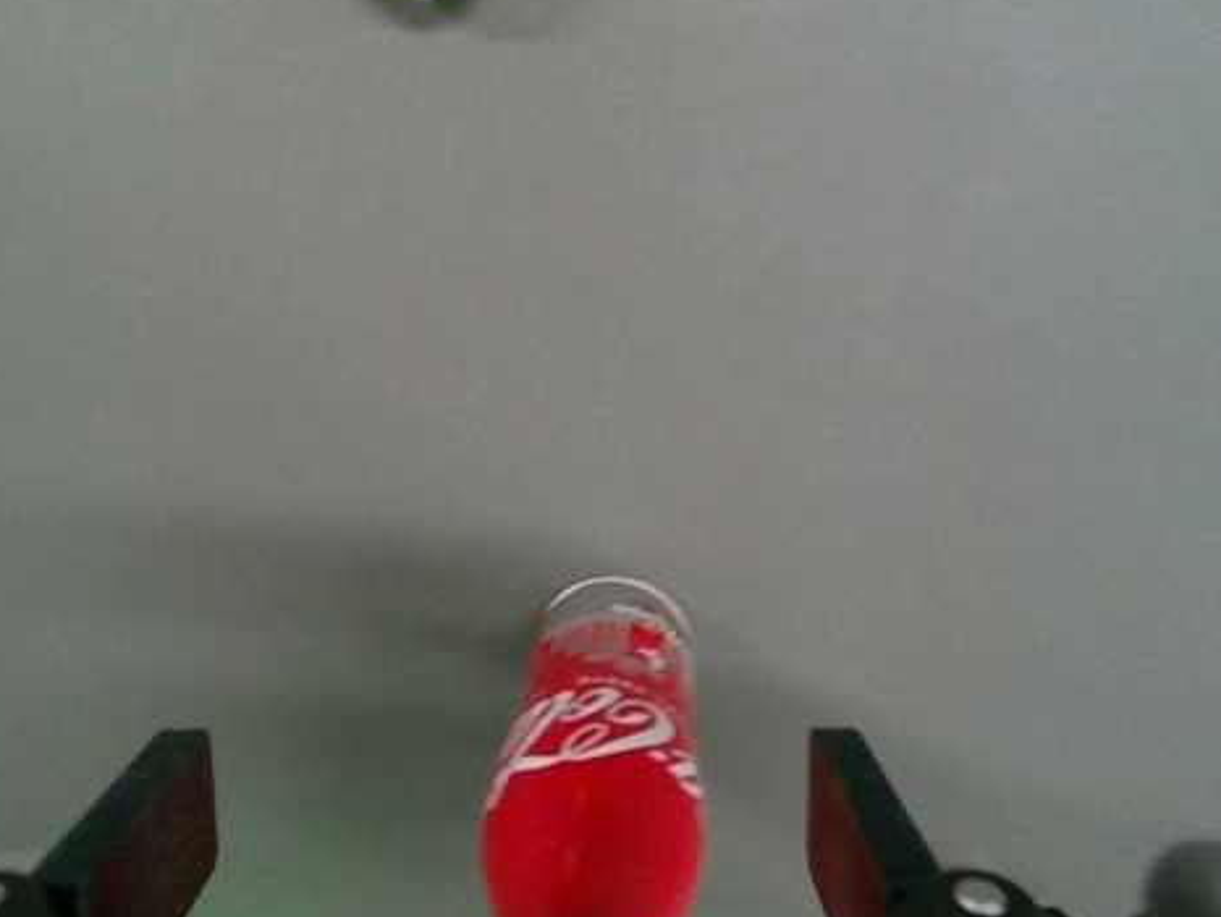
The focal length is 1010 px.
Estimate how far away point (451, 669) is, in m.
0.338
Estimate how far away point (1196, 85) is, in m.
0.290
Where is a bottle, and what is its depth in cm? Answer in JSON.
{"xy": [596, 810], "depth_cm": 19.1}
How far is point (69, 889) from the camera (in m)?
0.106
